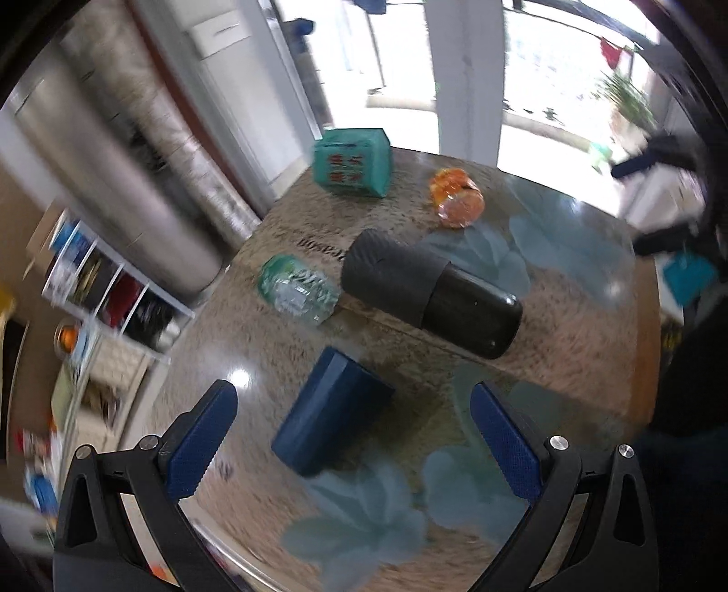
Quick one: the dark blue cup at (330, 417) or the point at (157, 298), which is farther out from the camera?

the point at (157, 298)

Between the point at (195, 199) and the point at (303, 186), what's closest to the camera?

the point at (303, 186)

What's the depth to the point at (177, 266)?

118.9 cm

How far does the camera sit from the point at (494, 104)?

47.6 cm

